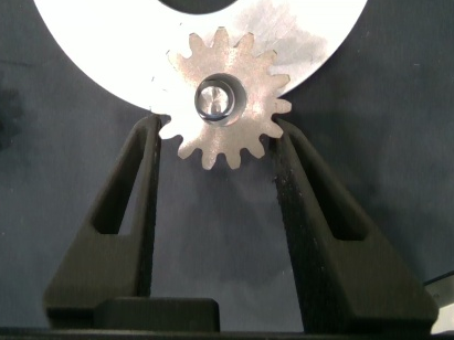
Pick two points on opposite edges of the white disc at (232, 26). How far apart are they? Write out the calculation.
Physical size ≈ 12.3 cm
Edge pixels: (48, 26), (351, 26)
Size in pixels = 351 − 48 = 303 px
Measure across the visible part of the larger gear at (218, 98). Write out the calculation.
Physical size ≈ 3.7 cm
Edge pixels: (170, 93), (291, 107)
Size in pixels = √((291 − 170)² + (107 − 93)²) = 122 px
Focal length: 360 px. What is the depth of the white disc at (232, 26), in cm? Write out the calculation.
Distance = focal length × physical size ÷ size in pixels = 360 × 12.3 ÷ 303 = 14.6 cm
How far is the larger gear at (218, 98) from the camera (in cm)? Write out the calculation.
Distance = focal length × physical size ÷ size in pixels = 360 × 3.7 ÷ 122 = 10.9 cm
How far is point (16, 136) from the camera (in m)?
0.17
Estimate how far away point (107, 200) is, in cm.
8.6
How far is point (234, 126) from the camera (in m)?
0.11
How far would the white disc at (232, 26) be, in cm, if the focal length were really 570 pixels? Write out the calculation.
Distance = focal length × physical size ÷ size in pixels = 570 × 12.3 ÷ 303 = 23.1 cm
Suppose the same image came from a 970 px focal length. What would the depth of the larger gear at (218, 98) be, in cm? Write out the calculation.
Distance = focal length × physical size ÷ size in pixels = 970 × 3.7 ÷ 122 = 29.4 cm
